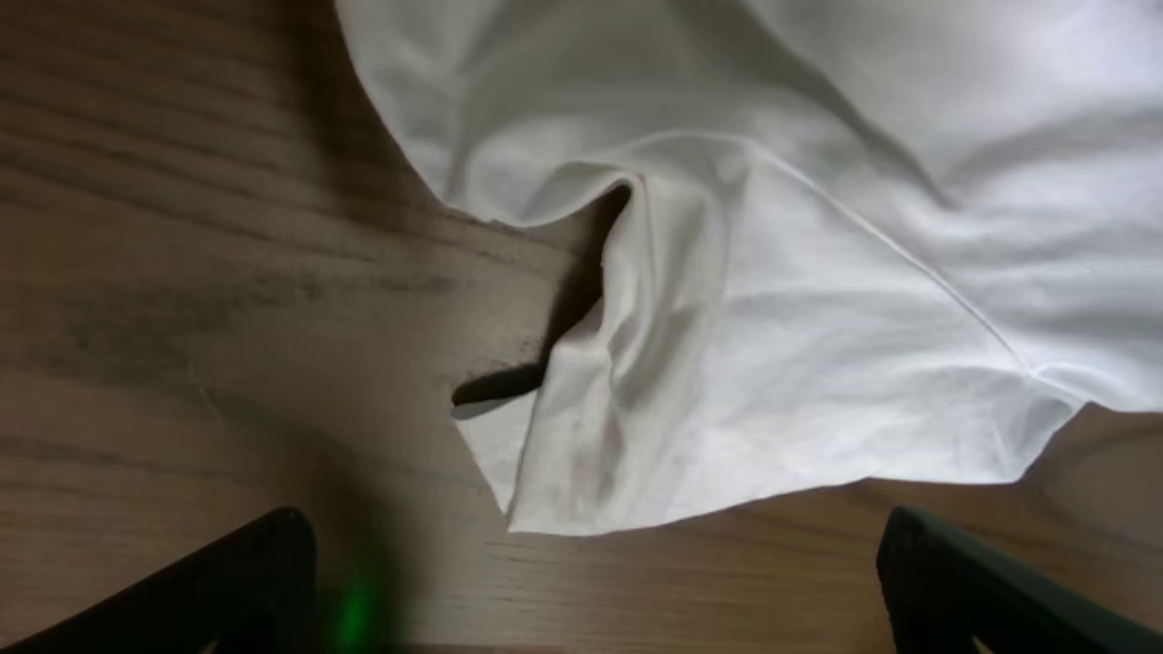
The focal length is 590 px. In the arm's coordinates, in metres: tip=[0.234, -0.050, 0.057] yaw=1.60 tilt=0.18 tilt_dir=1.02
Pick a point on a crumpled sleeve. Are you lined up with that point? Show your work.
Crumpled sleeve: pixel (618, 400)
Going straight down, the gripper lands at: (542, 313)
Gap right in the image: about 0.018 m
Gap up in the image: about -0.022 m
Image right, in the arm's axes = (cos(yaw), sin(yaw)) = (cos(1.60), sin(1.60)) = (-0.029, 1.000)
Image up, in the arm's axes = (-sin(yaw), cos(yaw)) = (-1.000, -0.029)
Move = gap right * image right + gap up * image up = 0.018 * (-0.029, 1.000) + (-0.022) * (-1.000, -0.029) = (0.021, 0.019) m
Goal = tip + move = (0.234, -0.050) + (0.021, 0.019) = (0.255, -0.031) m
Distance to move = sqrt(0.021^2 + 0.019^2) = 0.028 m
Lined up (within 0.02 m)? 0.028 >= 0.02, so no
